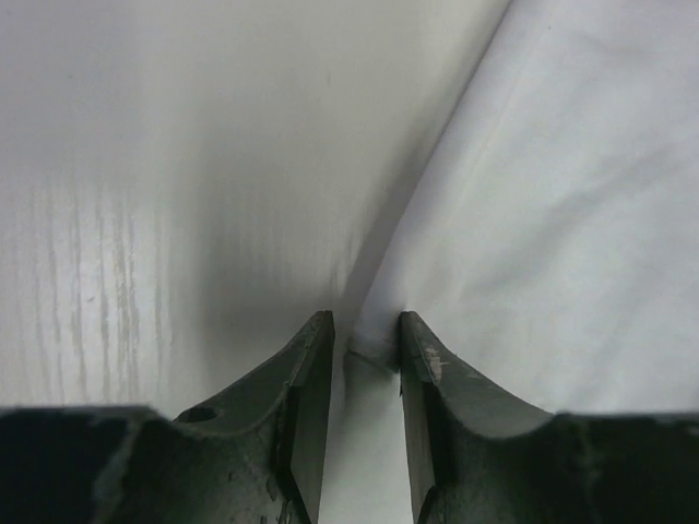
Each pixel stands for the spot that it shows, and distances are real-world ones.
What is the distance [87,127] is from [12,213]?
0.098 feet

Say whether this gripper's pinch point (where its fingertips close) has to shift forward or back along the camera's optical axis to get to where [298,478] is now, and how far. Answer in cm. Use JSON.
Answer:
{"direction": "back", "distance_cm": 7.1}

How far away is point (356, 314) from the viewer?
0.506ft

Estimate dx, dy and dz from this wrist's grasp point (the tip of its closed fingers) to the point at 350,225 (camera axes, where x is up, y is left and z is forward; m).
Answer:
(0.031, 0.005, 0.003)

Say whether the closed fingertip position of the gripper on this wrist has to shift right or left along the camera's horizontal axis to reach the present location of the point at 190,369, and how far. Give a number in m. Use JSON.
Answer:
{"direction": "left", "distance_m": 0.052}

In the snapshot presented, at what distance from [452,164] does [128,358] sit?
0.117 meters

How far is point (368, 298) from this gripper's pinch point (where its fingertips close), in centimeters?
0.8

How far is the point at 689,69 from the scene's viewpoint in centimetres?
18.3

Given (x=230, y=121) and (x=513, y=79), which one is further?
(x=513, y=79)

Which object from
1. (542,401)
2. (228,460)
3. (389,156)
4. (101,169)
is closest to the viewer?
(228,460)

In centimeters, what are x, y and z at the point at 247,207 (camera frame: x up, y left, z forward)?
(1.6, 3.0, 14.3)

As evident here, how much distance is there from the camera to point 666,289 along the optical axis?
18.8 cm

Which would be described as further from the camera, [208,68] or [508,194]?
[508,194]

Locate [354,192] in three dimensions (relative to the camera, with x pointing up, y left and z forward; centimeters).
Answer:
(2.2, -0.2, 15.2)

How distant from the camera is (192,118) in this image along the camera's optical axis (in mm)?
138

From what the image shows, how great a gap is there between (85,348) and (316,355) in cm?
7.1

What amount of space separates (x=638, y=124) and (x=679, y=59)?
0.109 ft

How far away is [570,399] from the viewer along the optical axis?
0.584ft

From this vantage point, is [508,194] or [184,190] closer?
[184,190]

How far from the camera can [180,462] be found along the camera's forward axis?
0.130 feet

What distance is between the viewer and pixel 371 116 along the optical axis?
0.152 meters

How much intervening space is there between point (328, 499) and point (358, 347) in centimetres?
5.2

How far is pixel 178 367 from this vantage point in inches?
5.56

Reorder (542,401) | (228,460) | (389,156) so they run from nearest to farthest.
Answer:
(228,460) → (389,156) → (542,401)

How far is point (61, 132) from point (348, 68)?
8.4 centimetres

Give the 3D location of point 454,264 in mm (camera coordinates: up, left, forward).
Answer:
(-1, -36, 160)

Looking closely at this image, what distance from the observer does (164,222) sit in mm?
138
